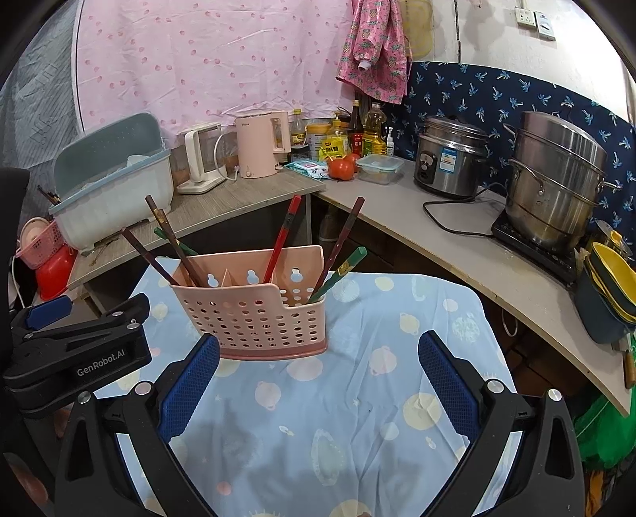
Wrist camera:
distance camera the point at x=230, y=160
Roughly 85.4 cm from the viewpoint.
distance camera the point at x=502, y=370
Roughly 27.2 cm from the viewpoint.
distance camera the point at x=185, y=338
Roughly 35.7 cm from the viewpoint.
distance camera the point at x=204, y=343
Roughly 9.0 cm from the viewpoint.
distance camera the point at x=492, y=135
Roughly 67.3 cm from the viewpoint.
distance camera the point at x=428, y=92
Roughly 79.3 cm from the viewpoint.
